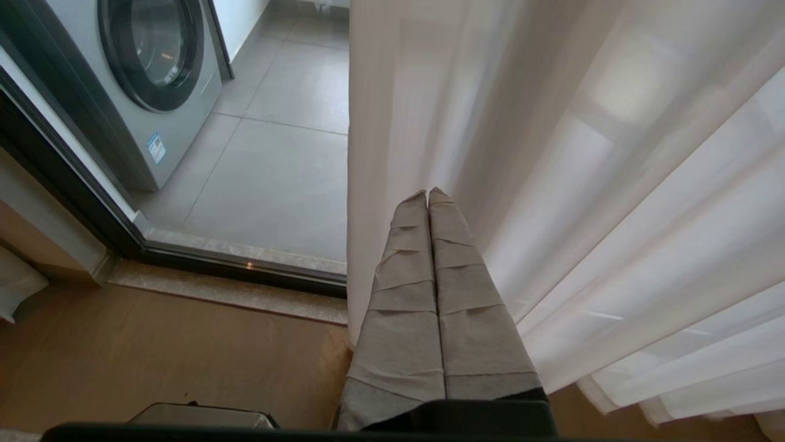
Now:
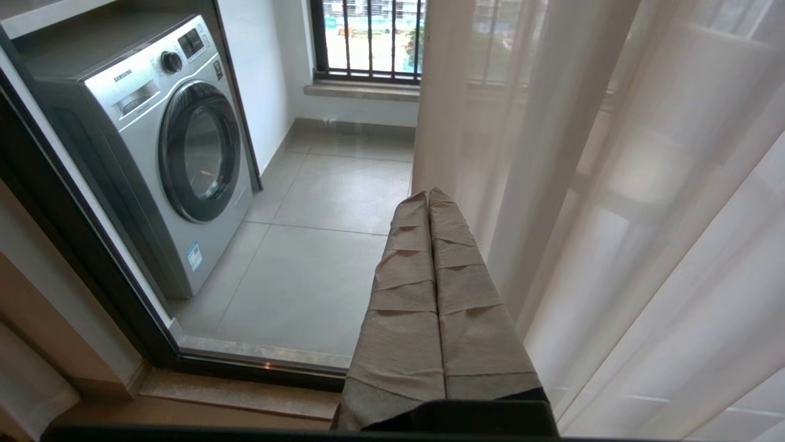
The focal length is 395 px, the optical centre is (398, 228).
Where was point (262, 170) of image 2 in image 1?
[233, 57]
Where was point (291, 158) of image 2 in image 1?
[265, 44]
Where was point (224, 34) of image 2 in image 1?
out of view
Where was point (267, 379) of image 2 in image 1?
[234, 275]
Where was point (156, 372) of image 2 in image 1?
[122, 263]
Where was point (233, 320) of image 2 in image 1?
[202, 216]
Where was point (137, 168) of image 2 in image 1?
[73, 42]
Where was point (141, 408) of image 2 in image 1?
[110, 295]
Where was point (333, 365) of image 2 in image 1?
[299, 265]
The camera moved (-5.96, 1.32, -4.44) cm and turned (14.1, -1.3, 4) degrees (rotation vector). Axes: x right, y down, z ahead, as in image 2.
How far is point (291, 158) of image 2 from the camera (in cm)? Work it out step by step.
Match in image 1: (265, 44)
Lens distortion: small
Corrected for the turn = (265, 44) rotated by (-14.1, 1.3, -4) degrees = (276, 161)
Parallax in x = 276 - 291 = -15 px
Pixels from centre = 276 - 398 = -122 px
Depth = (focal length × move right - pixels from centre × move ahead) / parallax = (395 × (-5.96) - (-122) × (-4.44)) / (-15) = (-2354.2 - 541.68) / (-15) = -2895.88 / (-15) = 193.1 cm
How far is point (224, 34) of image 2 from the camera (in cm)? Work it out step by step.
Match in image 1: out of view, so can't triangulate
Depth ≈ 137.7 cm
